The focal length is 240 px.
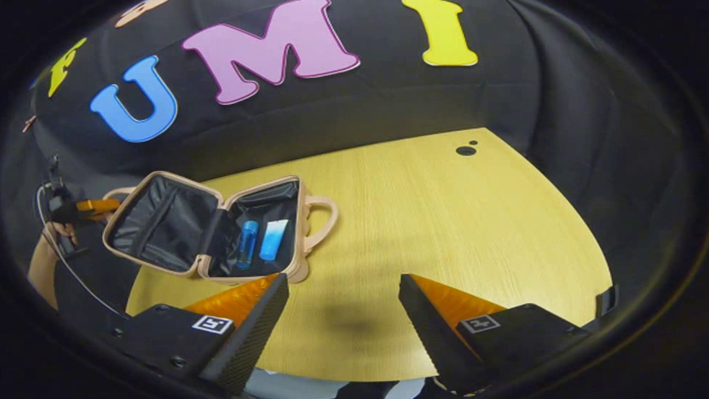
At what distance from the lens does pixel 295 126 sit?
0.566 meters

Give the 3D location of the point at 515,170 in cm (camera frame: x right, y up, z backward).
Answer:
(40.2, 7.9, -46.0)

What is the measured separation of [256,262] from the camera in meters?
0.428

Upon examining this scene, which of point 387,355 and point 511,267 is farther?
point 511,267

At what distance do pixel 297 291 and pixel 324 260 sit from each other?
0.271 ft

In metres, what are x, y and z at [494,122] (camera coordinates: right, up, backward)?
(0.480, 0.288, -0.626)

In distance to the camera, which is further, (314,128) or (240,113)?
(314,128)

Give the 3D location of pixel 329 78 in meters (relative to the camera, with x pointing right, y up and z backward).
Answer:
(-0.054, 0.322, -0.465)

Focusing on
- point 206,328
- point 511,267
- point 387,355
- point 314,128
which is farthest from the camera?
point 314,128

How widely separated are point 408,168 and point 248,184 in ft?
1.556

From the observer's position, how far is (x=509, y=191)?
16.42 inches

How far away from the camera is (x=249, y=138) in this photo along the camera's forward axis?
56.6cm

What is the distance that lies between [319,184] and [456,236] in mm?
359

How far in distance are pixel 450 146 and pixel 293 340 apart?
2.055ft

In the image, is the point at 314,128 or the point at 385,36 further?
the point at 314,128

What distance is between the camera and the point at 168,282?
0.443 m

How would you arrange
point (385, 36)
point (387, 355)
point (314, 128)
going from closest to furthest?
1. point (387, 355)
2. point (385, 36)
3. point (314, 128)

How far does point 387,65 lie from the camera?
1.497 feet

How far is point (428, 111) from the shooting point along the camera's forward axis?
58.4 centimetres

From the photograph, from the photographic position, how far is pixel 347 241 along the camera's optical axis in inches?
16.78

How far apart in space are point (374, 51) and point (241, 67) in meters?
0.310

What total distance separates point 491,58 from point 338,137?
542mm

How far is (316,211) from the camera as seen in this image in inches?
19.34
